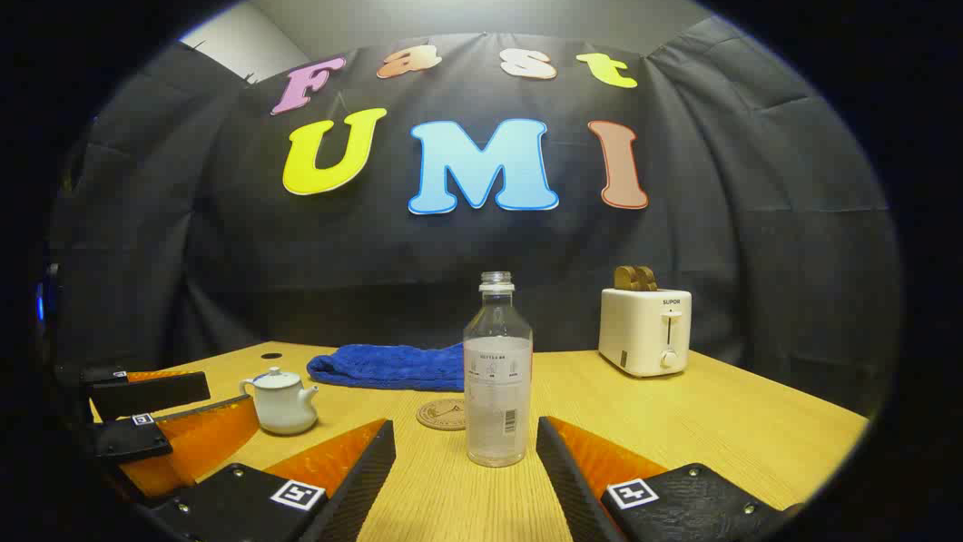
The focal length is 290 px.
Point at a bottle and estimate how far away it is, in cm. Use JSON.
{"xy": [497, 331], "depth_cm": 21.6}
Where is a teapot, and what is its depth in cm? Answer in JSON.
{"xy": [284, 408], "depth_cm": 25.8}
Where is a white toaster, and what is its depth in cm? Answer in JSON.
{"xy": [643, 343], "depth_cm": 40.1}
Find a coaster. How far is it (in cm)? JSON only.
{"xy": [441, 413], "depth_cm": 35.3}
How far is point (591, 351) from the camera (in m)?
0.65
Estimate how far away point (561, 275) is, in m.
0.66
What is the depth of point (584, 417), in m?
0.32
